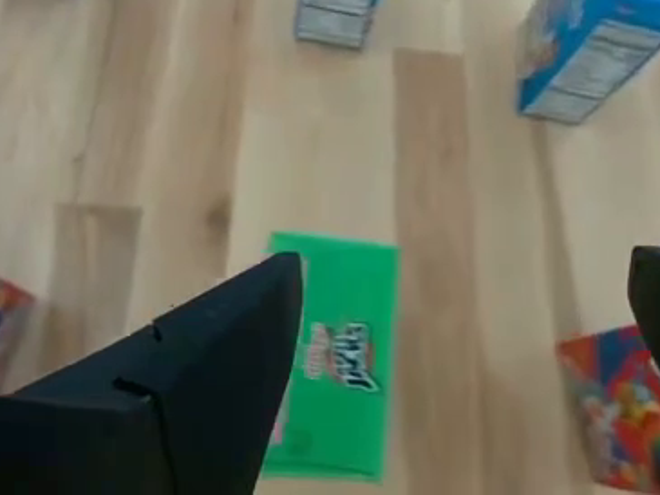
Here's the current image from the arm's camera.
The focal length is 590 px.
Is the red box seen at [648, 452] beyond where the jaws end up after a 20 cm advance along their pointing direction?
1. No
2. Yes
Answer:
1. No
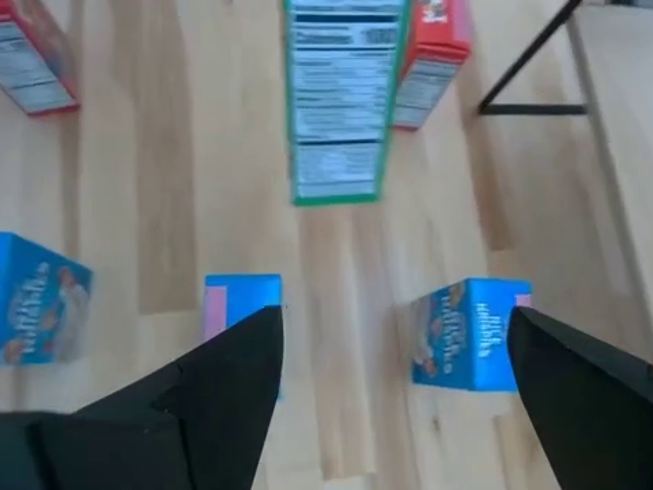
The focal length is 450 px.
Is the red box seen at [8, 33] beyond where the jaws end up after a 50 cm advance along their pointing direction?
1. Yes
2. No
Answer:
2. No
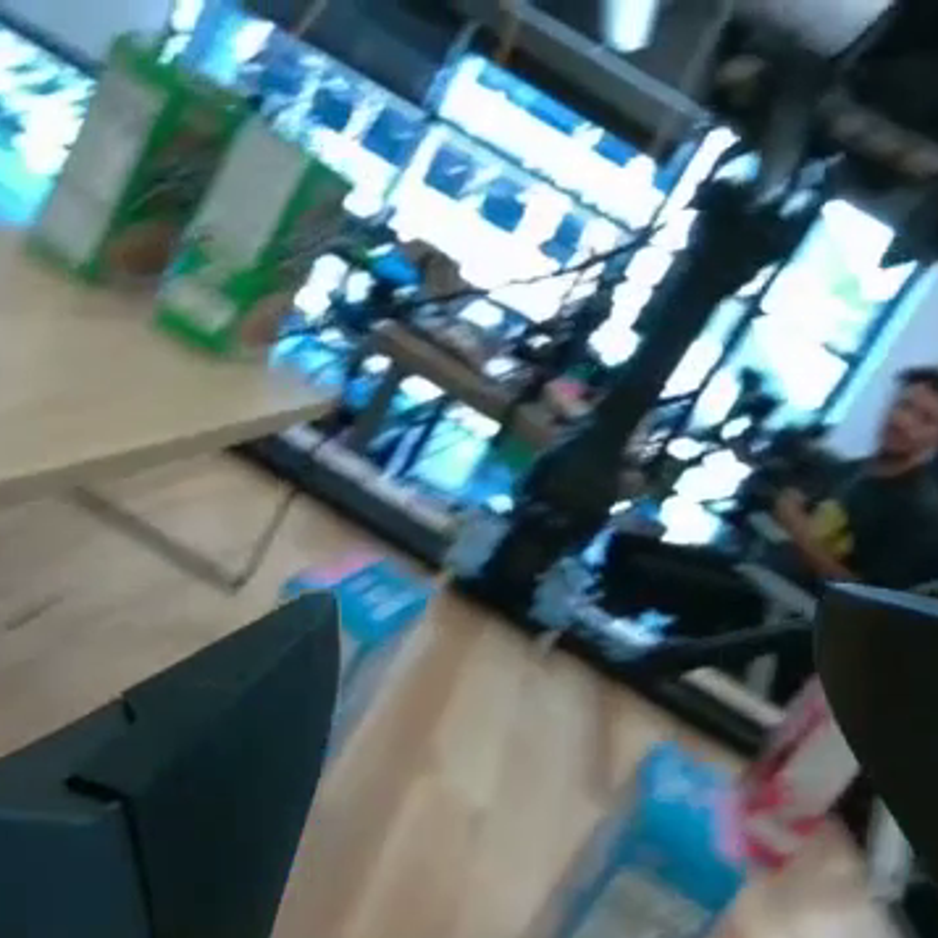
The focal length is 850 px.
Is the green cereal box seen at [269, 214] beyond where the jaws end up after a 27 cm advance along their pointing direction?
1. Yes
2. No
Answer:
1. Yes
